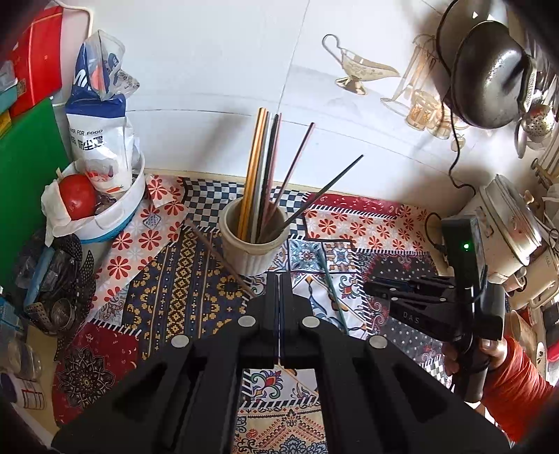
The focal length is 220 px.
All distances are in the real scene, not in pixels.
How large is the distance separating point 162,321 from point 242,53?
0.39m

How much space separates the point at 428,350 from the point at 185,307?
0.45m

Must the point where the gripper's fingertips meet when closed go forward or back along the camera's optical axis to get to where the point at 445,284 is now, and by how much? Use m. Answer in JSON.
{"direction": "forward", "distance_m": 0.056}

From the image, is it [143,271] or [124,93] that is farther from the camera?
[143,271]

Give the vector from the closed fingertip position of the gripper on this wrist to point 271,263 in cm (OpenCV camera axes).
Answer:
(-1.4, 2.6, 20.7)

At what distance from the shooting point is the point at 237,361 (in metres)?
0.06

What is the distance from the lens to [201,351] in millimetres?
67

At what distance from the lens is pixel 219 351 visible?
6.4 cm

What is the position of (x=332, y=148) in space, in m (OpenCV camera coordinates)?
(0.094, -0.135, 0.358)

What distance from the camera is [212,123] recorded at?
308 millimetres

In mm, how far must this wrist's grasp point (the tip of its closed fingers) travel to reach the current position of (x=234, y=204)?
182

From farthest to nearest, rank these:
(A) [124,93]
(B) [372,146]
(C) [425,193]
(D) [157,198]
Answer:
(C) [425,193]
(B) [372,146]
(D) [157,198]
(A) [124,93]

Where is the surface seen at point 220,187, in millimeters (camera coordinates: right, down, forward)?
(-115, -72, 398)

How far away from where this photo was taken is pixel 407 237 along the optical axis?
473mm

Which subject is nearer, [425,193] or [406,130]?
[406,130]

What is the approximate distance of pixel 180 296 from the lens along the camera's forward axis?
27.9 cm

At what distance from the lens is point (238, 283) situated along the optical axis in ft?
1.04

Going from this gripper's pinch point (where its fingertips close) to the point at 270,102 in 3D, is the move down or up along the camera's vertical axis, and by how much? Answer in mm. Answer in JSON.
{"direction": "up", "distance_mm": 221}

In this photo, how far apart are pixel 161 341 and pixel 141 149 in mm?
331

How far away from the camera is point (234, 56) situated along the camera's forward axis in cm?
22.4

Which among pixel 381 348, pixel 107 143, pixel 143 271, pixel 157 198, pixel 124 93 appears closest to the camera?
pixel 381 348

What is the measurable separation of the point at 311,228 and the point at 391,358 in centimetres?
36.4

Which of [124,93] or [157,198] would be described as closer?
[124,93]

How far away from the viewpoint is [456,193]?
441 mm

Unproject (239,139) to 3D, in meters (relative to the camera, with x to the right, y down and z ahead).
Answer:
(-0.068, -0.144, 0.337)

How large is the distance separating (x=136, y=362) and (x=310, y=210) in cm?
42.1

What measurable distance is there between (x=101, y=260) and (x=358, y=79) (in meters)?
0.49
